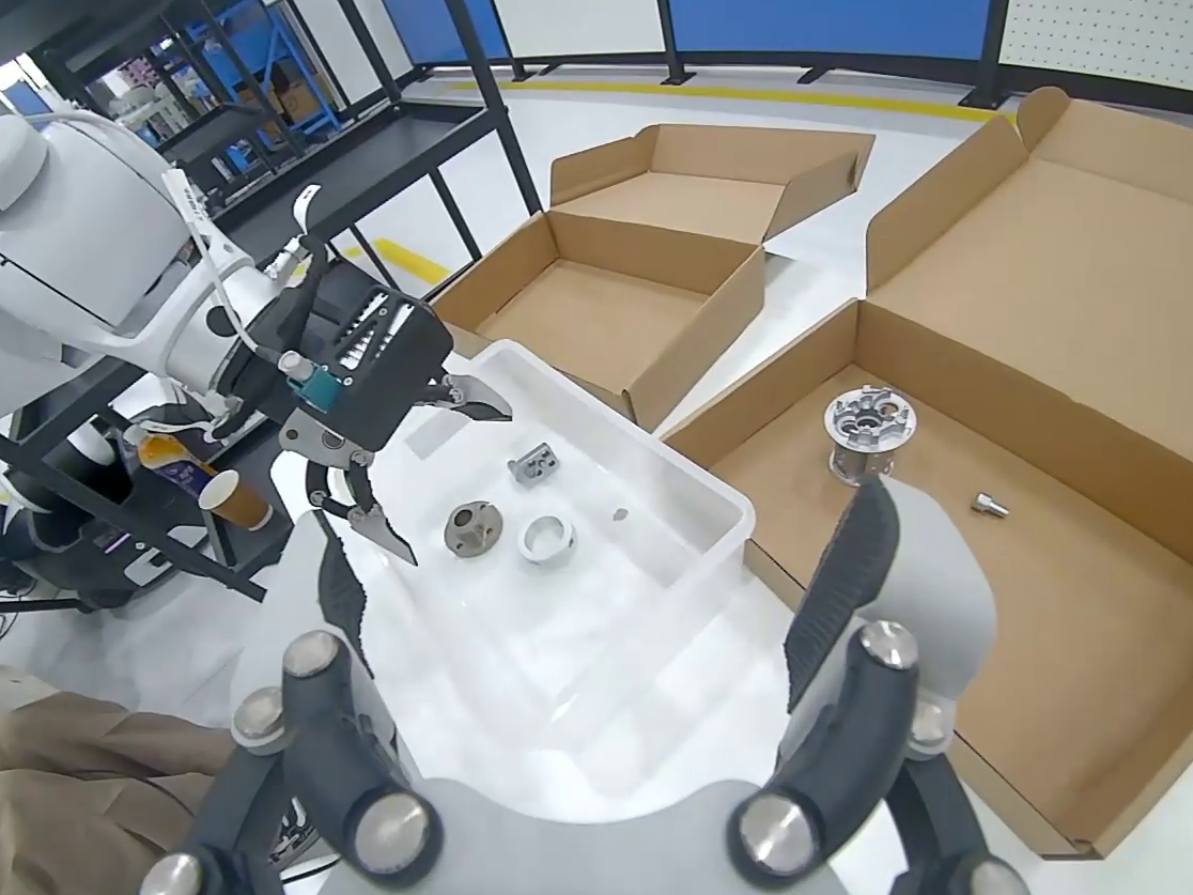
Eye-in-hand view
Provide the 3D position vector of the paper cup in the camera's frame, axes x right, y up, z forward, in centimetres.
(-63.3, -6.9, 83.0)
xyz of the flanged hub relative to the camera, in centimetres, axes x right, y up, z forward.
(-12.6, -6.5, 44.9)
